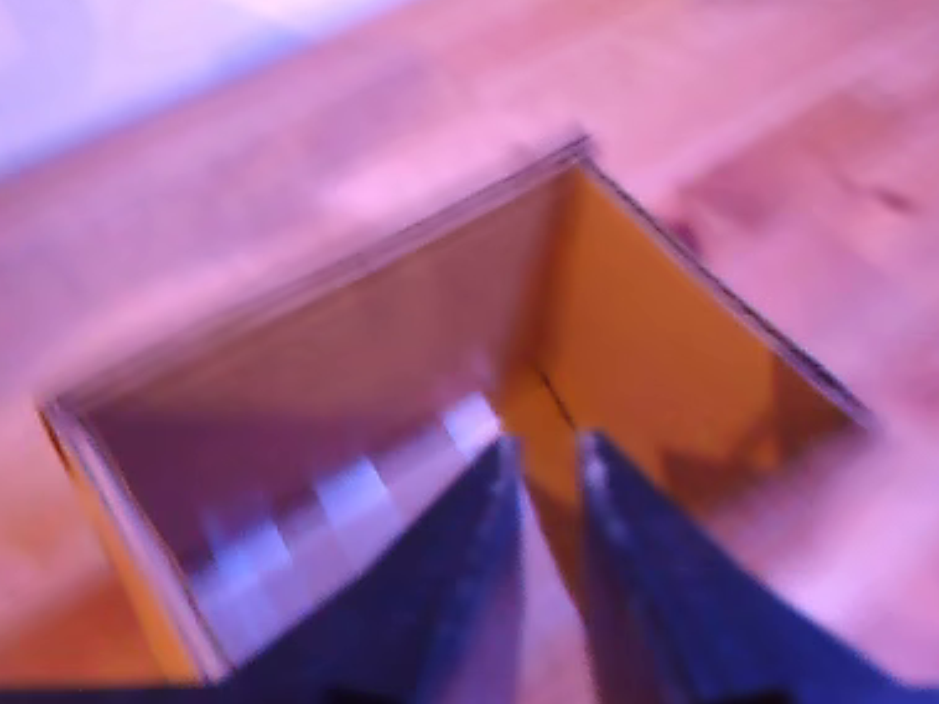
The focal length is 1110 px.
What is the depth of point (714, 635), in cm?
8.3
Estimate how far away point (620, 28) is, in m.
0.558
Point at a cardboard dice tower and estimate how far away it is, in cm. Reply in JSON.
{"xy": [251, 459], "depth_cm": 33.0}
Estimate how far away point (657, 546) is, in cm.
9.8
